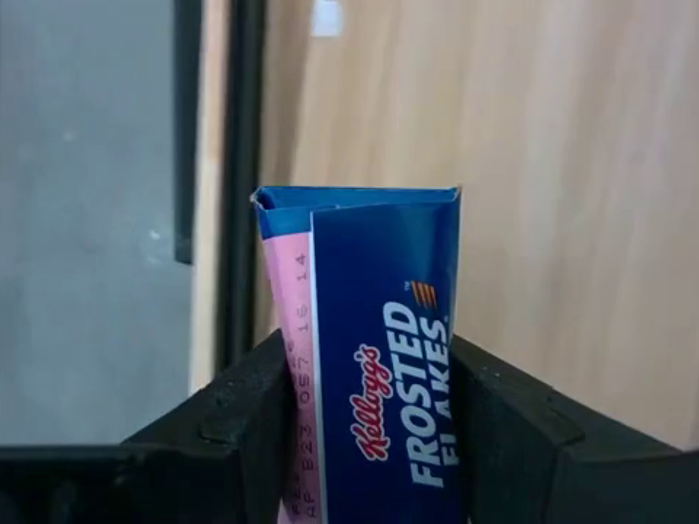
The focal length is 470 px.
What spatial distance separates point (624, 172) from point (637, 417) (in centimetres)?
11.0

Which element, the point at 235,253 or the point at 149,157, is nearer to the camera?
the point at 235,253

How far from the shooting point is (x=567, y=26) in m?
0.22

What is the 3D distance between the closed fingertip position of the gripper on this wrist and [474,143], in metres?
0.15

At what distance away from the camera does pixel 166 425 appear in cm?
6.1

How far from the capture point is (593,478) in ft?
0.17

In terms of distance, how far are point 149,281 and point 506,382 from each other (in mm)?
1228

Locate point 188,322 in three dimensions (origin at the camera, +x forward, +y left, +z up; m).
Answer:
(1.158, 0.404, -0.151)

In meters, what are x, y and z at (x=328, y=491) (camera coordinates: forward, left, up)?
(0.078, 0.004, -0.038)

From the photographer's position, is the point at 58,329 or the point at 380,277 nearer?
the point at 380,277

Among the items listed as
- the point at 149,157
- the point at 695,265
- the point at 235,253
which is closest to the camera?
the point at 695,265

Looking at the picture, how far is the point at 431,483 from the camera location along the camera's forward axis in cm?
8.0

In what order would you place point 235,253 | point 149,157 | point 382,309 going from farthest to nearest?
point 149,157, point 235,253, point 382,309

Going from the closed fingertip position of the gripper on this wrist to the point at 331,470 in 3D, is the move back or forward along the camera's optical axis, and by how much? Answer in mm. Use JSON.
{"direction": "back", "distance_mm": 31}

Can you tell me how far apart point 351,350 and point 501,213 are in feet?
0.55

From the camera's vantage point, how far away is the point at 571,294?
22.1 cm

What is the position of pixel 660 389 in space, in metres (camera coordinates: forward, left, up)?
(0.215, -0.137, -0.057)

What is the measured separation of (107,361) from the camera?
47.06 inches

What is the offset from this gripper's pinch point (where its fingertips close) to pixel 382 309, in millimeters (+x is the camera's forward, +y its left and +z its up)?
(-30, -2, 12)

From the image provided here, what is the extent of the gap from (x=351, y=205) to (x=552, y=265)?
0.556 feet

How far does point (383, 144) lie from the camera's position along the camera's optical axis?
0.23 m

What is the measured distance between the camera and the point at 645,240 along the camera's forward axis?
0.713 ft

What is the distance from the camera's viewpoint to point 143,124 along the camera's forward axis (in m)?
1.20

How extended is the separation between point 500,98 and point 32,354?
1.42m

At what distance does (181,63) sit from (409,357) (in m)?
0.66

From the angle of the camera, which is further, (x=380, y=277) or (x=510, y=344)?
(x=510, y=344)

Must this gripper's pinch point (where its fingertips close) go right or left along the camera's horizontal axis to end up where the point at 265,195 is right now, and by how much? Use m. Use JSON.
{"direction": "left", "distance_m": 0.019}
